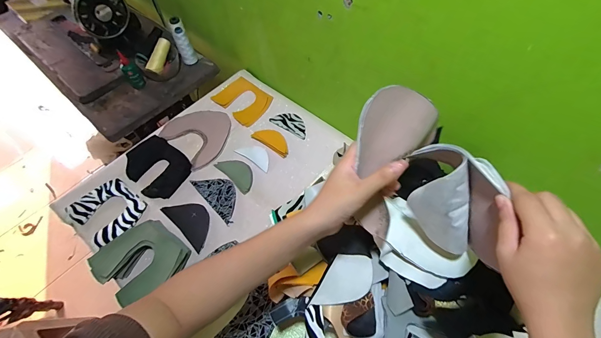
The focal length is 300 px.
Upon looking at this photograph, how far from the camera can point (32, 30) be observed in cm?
104.3

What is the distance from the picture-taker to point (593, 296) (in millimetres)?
236

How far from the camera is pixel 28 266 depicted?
1344 mm

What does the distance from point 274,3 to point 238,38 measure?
0.238 m

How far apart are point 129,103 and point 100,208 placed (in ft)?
1.101

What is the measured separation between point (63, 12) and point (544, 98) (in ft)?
4.617

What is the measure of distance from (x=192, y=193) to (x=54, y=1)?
105.3 centimetres

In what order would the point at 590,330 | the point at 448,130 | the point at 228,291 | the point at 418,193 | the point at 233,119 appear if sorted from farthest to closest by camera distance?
the point at 233,119 > the point at 448,130 > the point at 418,193 > the point at 228,291 > the point at 590,330

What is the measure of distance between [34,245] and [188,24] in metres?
1.271

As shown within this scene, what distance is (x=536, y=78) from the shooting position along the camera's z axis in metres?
0.394

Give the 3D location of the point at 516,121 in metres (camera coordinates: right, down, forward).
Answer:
(0.320, -0.070, 0.438)

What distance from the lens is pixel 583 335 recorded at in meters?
0.228

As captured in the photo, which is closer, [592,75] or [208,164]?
[592,75]

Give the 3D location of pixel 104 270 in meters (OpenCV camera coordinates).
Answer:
(-0.387, 0.201, 0.586)

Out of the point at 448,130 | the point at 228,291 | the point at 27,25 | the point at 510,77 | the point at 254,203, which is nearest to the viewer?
the point at 228,291

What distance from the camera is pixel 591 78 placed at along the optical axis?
35.8 centimetres

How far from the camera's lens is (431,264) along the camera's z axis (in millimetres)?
417

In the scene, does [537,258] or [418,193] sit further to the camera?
[418,193]

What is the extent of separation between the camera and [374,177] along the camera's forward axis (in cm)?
31.4

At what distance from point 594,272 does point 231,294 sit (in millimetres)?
331

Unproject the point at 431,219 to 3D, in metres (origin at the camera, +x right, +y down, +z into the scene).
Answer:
(0.162, 0.062, 0.365)

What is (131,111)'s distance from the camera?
85.8 centimetres

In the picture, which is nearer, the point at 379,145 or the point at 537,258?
the point at 537,258
